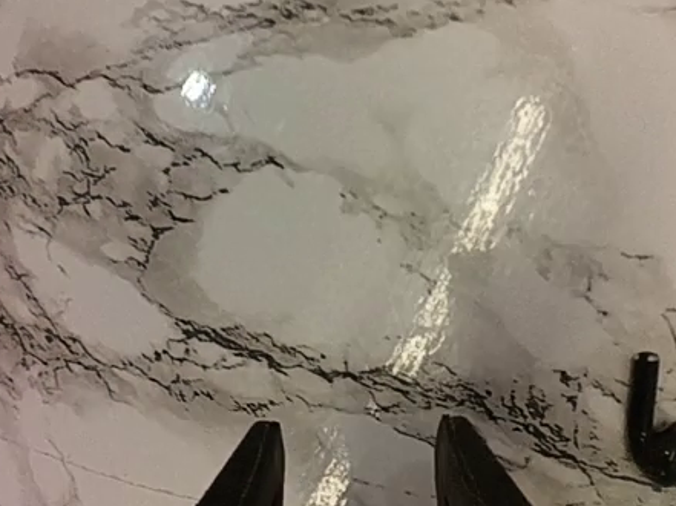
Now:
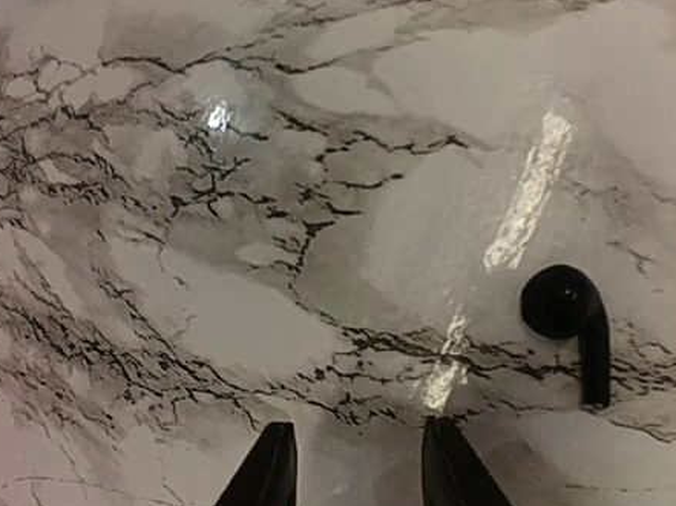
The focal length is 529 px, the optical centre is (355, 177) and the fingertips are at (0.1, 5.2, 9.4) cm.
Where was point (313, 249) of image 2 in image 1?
[156, 250]
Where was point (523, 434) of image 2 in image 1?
[315, 428]
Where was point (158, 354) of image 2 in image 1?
[45, 330]
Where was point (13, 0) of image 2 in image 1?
out of view
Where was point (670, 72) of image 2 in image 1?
[489, 101]
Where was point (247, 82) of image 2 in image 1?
[119, 98]
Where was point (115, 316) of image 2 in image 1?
[16, 296]
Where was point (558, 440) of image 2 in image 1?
[346, 438]
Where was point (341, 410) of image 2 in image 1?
[172, 388]
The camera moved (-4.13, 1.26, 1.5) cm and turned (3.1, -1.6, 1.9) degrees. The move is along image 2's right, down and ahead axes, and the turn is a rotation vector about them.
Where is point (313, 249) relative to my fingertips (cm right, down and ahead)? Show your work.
Same point in image 1: (156, 250)
Lens distortion: too large to triangulate
Depth ≈ 12.7 cm
Right of the camera = (x - centre x) × depth / focal length = (313 - 355) × 12.7 / 529 = -1.0 cm
Down from the camera = (y - centre y) × depth / focal length = (249 - 177) × 12.7 / 529 = 1.7 cm
Offset = (right, down, depth) - fingertips = (-1.0, 1.7, 12.7) - (0.1, 5.2, 9.4) = (-1.1, -3.5, 3.3) cm
Between the fingers? no
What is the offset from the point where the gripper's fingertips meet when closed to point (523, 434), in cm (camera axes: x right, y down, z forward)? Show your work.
Same point in image 1: (315, 428)
Lens distortion: too large to triangulate
Depth ≈ 10.3 cm
Right of the camera ≈ 3.7 cm
Down from the camera ≈ 5.7 cm
Offset = (right, down, depth) - fingertips = (3.7, 5.7, 10.3) - (0.1, 5.2, 9.4) = (3.6, 0.5, 0.9) cm
Between the fingers? maybe
